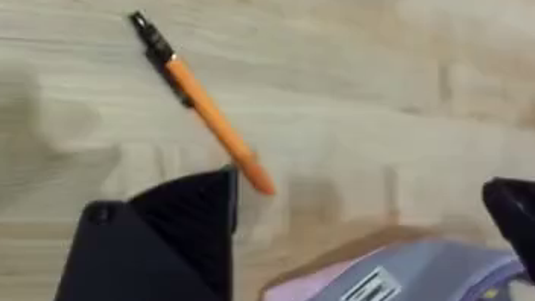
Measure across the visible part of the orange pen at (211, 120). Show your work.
Real span ≈ 14.7 cm
Opposite edges: (130, 14), (269, 194)
Span in the image = √((269 − 130)² + (194 − 14)²) = 227 px
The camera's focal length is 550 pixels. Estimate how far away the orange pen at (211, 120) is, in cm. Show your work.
Depth = focal length × real span ÷ span in the image = 550 × 14.7 ÷ 227 = 35.6 cm
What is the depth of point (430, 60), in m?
0.473
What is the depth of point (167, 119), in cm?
33.7
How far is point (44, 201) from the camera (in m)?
0.297
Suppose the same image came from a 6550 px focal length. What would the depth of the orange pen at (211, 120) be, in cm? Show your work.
Depth = focal length × real span ÷ span in the image = 6550 × 14.7 ÷ 227 = 424.2 cm
